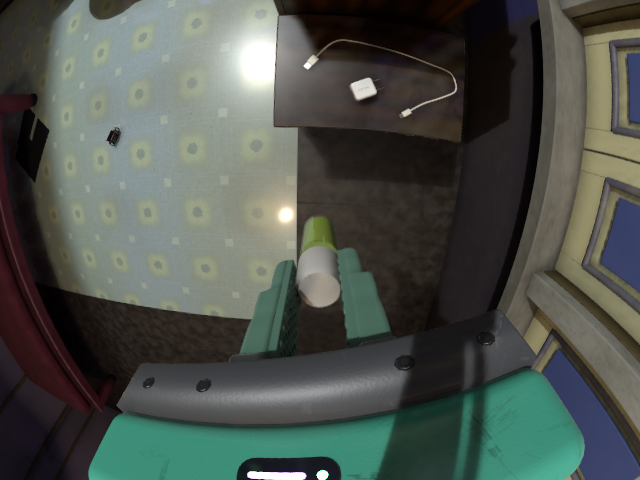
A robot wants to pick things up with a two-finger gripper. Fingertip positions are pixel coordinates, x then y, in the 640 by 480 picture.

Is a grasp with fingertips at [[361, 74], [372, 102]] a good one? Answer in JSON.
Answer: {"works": true}

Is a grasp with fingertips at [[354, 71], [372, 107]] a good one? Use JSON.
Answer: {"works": true}

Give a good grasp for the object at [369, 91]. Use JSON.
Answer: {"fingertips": [[346, 95], [377, 84]]}

